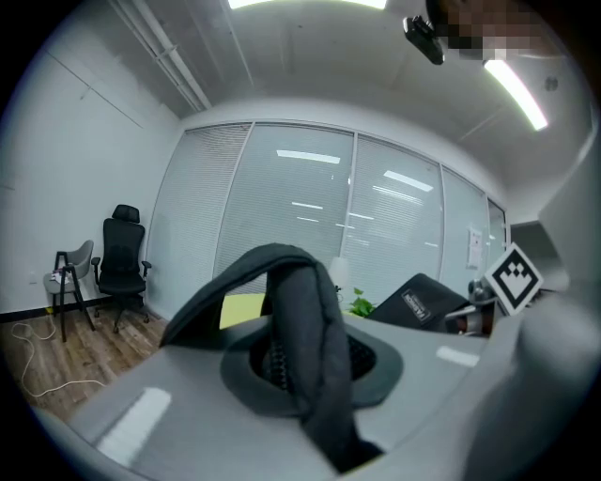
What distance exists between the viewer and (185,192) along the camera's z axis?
1180 millimetres

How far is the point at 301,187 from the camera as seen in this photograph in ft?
3.692

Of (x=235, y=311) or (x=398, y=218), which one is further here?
(x=398, y=218)

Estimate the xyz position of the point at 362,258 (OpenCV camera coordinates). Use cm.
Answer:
(47.8, 14.6, 105.8)

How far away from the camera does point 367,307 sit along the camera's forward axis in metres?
0.630

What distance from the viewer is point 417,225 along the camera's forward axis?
1.053 meters

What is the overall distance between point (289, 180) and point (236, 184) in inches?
19.14

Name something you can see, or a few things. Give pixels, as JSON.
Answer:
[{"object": "black padded strap", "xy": [300, 329]}]

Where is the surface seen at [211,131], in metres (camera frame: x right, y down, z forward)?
(-1.035, -1.244, 1.224)

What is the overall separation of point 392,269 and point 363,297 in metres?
0.336

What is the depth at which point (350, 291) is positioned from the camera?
1044 millimetres

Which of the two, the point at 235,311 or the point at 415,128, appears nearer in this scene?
the point at 235,311

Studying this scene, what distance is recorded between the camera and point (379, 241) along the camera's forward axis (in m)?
1.060

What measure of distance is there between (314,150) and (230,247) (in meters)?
1.119

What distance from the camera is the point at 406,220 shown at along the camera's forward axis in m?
1.061

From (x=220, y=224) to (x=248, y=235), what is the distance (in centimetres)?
29.3

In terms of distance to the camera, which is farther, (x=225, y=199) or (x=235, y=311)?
(x=225, y=199)

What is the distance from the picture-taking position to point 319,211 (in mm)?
1105
